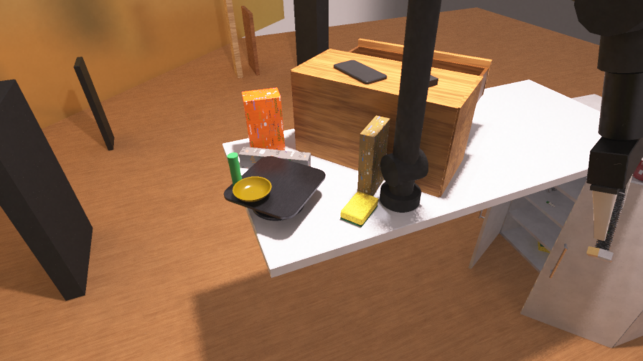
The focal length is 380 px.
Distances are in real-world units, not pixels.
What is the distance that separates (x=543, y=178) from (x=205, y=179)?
81.57 inches

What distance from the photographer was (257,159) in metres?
1.01

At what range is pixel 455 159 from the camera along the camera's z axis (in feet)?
3.07

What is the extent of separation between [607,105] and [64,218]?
6.837 ft

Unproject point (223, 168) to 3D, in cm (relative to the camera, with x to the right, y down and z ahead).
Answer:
(-68.2, -8.2, 264.9)

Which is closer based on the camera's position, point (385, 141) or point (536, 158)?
point (385, 141)

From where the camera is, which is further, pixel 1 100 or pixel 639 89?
pixel 1 100

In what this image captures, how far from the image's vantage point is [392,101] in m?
0.85

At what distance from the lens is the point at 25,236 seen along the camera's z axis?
1.54 meters

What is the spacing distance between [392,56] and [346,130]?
0.35 metres

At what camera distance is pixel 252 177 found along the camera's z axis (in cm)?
86.6

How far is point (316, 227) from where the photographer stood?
848mm

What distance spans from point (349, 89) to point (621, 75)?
1.918 feet

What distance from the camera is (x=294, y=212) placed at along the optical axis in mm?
798

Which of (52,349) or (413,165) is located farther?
(52,349)

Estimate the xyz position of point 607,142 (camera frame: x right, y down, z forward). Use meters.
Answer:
(0.303, -0.040, 0.403)

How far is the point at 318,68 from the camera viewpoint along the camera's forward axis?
975 millimetres

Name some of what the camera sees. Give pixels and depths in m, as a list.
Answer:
- bolt [603, 246]: 0.457 m
- box [372, 155]: 0.836 m
- cylinder [234, 167]: 0.833 m
- phone [360, 71]: 0.929 m
